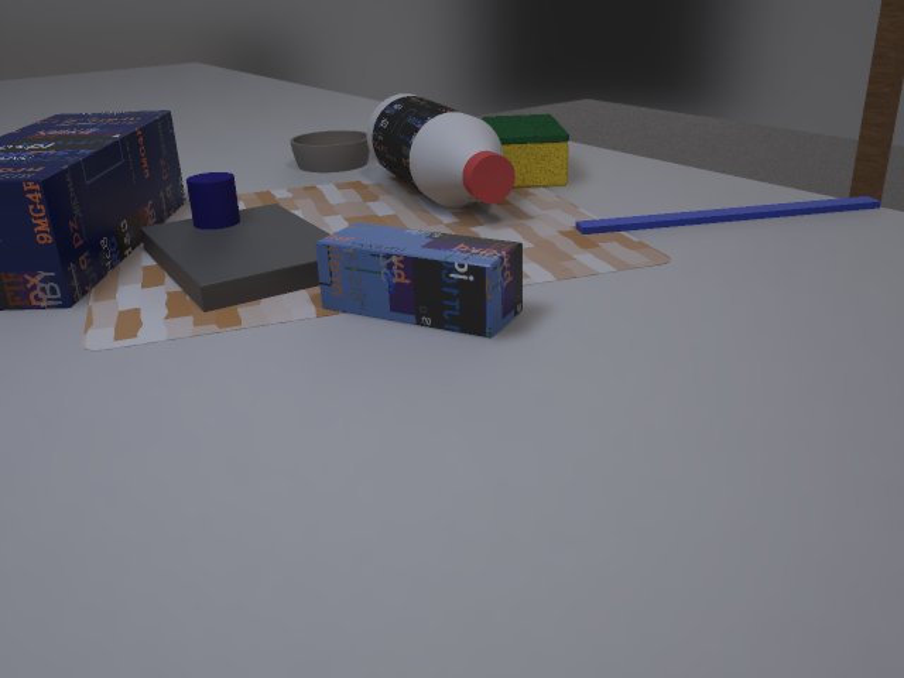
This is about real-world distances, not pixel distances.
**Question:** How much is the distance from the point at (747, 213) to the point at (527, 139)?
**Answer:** 16 centimetres

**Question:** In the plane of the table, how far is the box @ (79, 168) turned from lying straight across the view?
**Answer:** 90 degrees

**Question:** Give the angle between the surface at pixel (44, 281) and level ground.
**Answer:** 90 degrees

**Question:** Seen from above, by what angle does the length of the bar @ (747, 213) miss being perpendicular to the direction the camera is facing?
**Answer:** 10 degrees

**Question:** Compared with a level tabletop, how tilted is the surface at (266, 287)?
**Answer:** 90 degrees

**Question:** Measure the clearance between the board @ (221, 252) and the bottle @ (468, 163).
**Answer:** 9 centimetres

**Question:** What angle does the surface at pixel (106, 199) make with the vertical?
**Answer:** 0 degrees

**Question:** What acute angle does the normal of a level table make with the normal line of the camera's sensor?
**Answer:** 66 degrees

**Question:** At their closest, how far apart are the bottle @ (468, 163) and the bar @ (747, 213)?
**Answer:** 4 centimetres

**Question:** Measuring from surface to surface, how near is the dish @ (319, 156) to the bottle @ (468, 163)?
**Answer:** 3 centimetres

